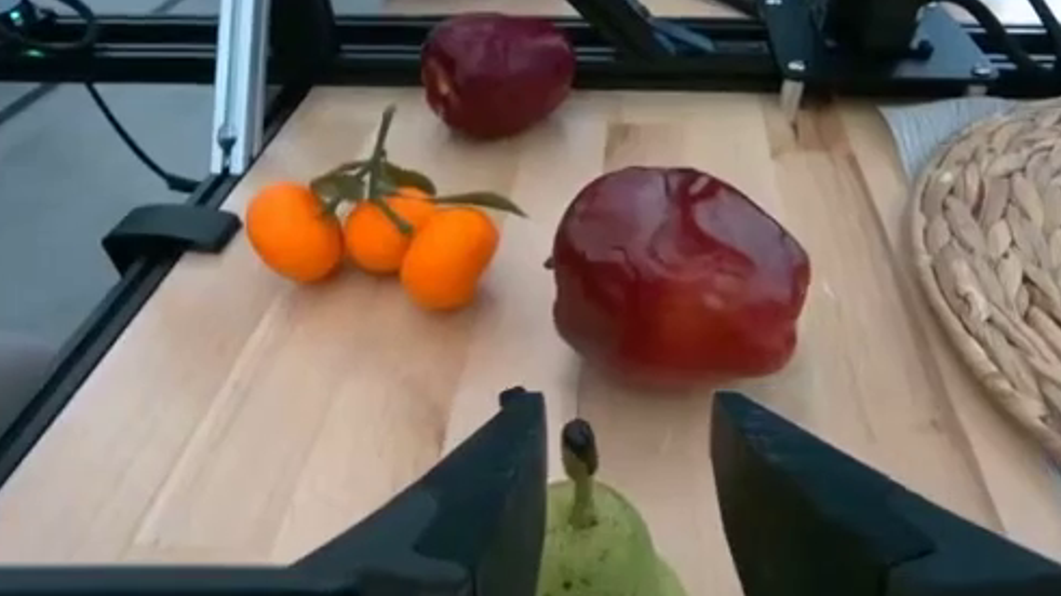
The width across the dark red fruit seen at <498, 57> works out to 8 centimeters.
